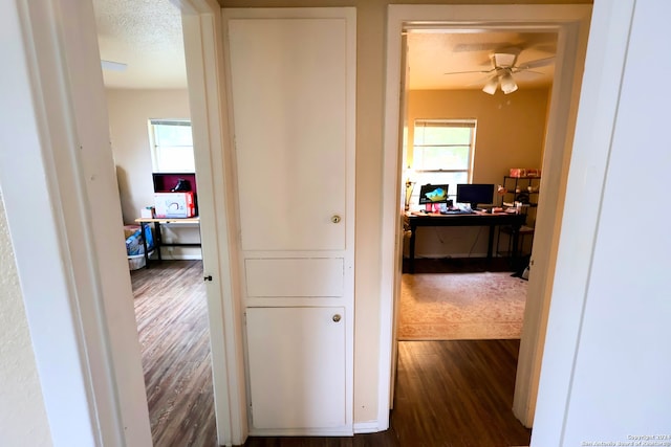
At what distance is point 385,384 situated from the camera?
163 cm

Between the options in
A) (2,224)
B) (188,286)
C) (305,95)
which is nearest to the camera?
(2,224)

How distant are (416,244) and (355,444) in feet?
11.3

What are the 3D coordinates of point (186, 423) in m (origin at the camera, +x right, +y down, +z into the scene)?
(-0.90, 1.20, 1.75)

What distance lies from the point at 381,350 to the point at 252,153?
4.07 ft

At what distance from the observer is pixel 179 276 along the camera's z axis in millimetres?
3934

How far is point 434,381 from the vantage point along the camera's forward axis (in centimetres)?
210

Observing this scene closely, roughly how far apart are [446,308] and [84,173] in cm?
328

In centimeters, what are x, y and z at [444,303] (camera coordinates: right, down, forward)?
(121, 89, 326)

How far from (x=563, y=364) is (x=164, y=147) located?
5.11 m

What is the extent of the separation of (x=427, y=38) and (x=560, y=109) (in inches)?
51.5

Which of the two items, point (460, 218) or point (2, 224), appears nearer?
point (2, 224)

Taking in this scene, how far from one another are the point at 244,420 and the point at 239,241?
1025 millimetres

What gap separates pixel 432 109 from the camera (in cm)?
432

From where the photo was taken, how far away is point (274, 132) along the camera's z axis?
138cm

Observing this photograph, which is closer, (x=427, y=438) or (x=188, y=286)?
(x=427, y=438)

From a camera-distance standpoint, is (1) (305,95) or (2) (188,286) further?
(2) (188,286)

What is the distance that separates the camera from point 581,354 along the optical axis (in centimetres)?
52

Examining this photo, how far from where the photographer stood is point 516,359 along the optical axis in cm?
233

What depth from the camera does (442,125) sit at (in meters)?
4.42

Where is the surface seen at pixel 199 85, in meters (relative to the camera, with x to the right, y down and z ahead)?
(-0.59, -0.60, 1.26)

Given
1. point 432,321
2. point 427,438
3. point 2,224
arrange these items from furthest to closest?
point 432,321, point 427,438, point 2,224

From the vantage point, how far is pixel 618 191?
0.46 metres
